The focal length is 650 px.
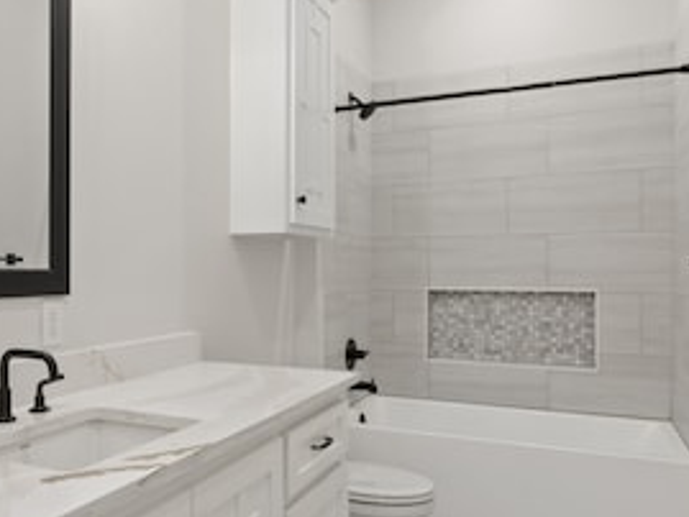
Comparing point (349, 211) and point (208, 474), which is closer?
point (208, 474)

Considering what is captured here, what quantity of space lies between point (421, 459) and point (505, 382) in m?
0.85

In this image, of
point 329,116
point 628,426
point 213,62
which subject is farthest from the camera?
point 628,426

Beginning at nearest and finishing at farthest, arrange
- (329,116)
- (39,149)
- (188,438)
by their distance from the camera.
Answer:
(188,438)
(39,149)
(329,116)

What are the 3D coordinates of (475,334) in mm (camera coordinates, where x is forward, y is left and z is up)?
(3533, -659, -410)

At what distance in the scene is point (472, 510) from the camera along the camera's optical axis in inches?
106

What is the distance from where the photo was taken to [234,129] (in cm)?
224

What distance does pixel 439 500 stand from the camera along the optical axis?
2730 mm

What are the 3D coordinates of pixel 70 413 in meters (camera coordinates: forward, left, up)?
(1.29, 0.58, -0.33)

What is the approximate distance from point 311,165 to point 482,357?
1.64 m

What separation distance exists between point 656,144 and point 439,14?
128 centimetres

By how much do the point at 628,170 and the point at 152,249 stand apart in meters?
2.40

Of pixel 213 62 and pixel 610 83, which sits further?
pixel 610 83

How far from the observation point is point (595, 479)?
2.56 meters

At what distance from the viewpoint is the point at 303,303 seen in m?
2.80

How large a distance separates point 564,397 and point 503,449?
78cm

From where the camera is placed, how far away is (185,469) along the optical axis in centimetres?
100

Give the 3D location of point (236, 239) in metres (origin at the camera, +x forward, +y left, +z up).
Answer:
(2.29, 0.40, 0.06)

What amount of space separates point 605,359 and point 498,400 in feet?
1.79

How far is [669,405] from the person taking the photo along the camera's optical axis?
3153 millimetres

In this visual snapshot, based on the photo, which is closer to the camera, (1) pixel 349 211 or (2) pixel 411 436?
(2) pixel 411 436

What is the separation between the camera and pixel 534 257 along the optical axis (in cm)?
343

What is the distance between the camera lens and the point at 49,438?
125 cm
